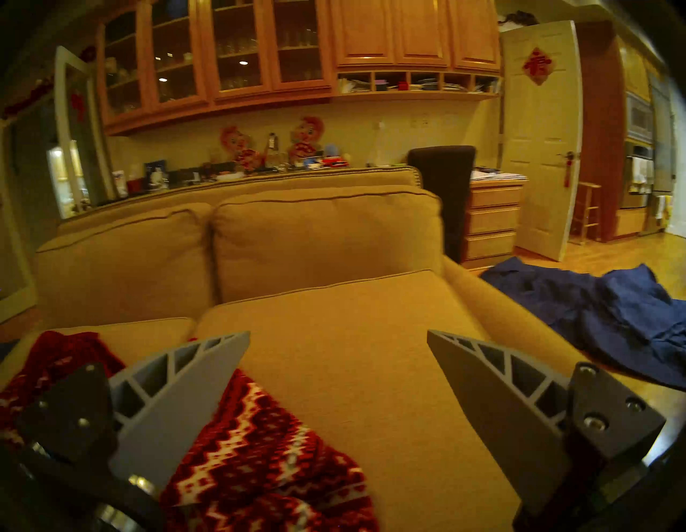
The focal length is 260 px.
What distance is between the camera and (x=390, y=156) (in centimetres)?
215.5

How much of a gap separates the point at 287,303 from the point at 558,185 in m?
2.41

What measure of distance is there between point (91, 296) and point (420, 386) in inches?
31.89

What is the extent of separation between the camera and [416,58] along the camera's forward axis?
5.410ft

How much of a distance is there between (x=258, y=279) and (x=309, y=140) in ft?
5.71

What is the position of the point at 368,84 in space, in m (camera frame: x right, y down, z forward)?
(0.216, -1.258, 1.715)

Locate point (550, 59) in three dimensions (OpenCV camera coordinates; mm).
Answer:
(1663, -1598, 1537)

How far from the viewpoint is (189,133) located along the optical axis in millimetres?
1910

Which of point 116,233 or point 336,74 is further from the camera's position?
point 336,74

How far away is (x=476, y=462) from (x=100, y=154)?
111.32 inches

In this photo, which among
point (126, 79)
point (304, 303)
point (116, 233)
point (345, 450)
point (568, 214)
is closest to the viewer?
point (345, 450)

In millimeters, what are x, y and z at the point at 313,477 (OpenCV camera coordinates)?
(-23, 200, 219)

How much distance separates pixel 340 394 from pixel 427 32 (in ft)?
7.52

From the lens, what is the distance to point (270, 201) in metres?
0.69

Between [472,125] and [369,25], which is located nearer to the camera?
[369,25]

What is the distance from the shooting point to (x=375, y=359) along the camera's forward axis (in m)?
0.40

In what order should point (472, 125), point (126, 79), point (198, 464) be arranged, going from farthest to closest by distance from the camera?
point (472, 125) > point (126, 79) > point (198, 464)

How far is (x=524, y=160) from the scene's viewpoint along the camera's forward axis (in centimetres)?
208.1

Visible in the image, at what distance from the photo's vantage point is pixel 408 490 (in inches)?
9.29

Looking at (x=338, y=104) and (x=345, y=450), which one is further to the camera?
(x=338, y=104)

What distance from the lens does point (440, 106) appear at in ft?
6.69

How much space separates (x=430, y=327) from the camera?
466 millimetres

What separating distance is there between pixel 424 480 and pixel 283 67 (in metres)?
2.12
